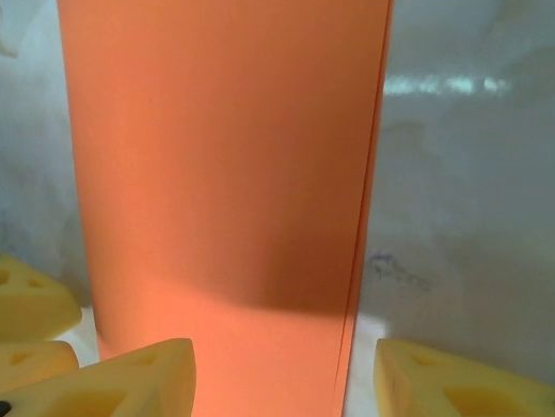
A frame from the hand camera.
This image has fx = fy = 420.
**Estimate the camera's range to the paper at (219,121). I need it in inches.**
3.9 in

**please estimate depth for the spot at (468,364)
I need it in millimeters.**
75 mm

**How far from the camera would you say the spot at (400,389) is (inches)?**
2.9 in

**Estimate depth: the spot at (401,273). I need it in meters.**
0.085 m

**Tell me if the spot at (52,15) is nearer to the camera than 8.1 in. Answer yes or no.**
yes

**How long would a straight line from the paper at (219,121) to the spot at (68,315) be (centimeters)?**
9.4 cm

